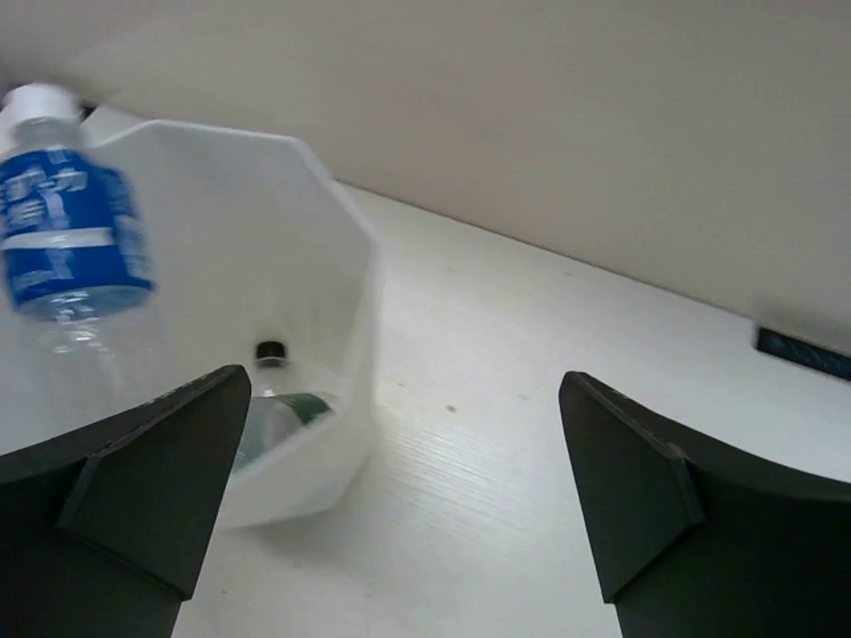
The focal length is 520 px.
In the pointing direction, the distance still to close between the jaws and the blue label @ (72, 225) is 100 mm.
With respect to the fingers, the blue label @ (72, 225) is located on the left.
